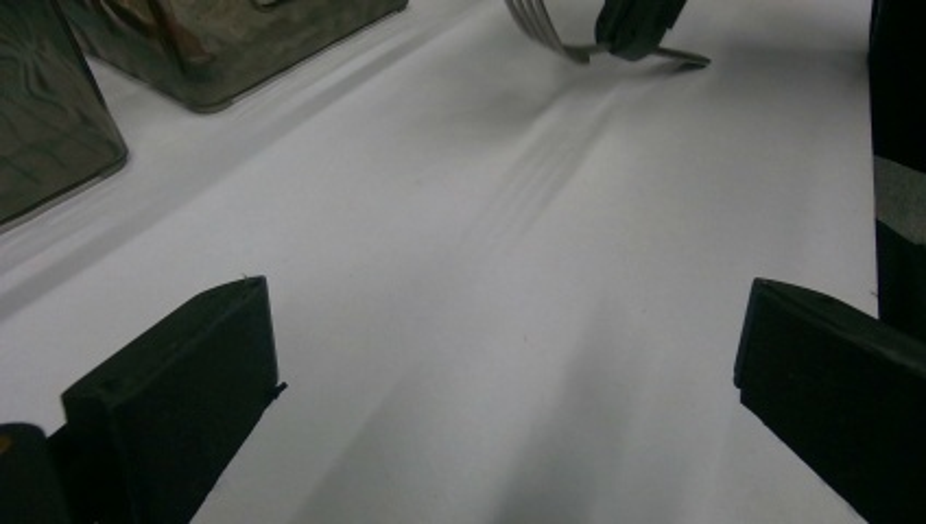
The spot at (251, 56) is 0.02 meters above the table.
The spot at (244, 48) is 0.02 meters above the table.
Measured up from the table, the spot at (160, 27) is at 0.04 meters.
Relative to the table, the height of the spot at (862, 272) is 0.00 meters.
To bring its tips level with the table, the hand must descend 0.04 meters.
